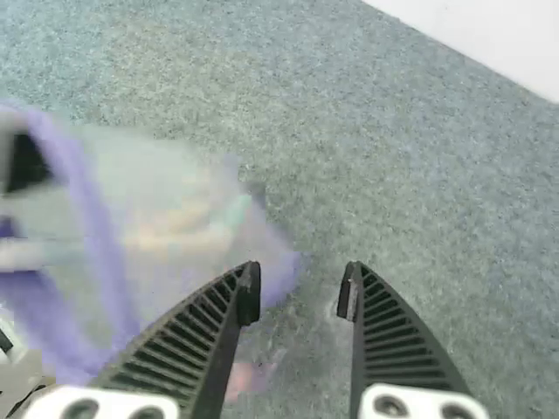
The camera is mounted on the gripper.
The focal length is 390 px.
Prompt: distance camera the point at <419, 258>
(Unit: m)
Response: Depth: 0.355m.

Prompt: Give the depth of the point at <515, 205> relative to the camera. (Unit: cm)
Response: Close to 38.2cm.

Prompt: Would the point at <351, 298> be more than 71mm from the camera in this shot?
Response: yes

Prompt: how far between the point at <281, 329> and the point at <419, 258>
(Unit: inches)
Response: I get 5.5in.

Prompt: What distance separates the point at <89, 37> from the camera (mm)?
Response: 474mm or so.

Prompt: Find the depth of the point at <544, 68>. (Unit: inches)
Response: 16.1in.

